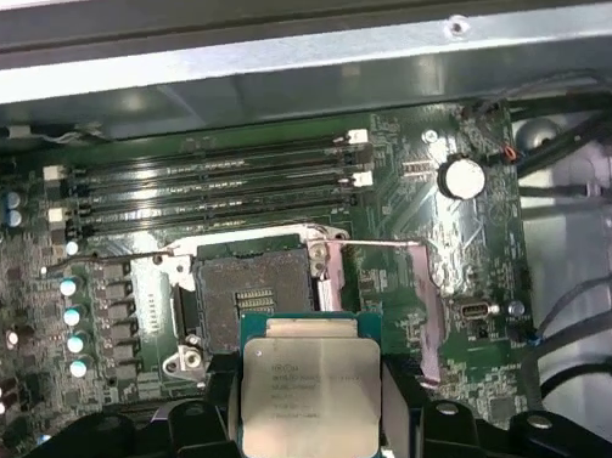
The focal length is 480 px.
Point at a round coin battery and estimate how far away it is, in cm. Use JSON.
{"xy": [461, 177], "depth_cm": 24.6}
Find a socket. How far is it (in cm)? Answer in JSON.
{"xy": [246, 297], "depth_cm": 24.6}
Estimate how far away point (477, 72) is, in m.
0.187
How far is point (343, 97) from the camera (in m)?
0.209
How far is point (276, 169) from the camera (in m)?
0.247
